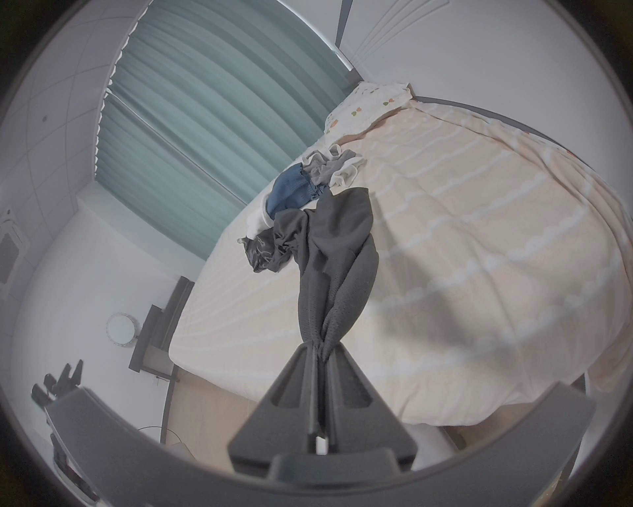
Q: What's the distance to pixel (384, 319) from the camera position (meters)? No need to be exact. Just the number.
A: 0.19
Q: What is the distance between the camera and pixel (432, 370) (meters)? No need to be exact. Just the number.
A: 0.13
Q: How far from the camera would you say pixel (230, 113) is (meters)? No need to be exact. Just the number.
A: 1.19
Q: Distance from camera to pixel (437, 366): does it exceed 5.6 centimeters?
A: yes
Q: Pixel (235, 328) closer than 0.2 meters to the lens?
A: no
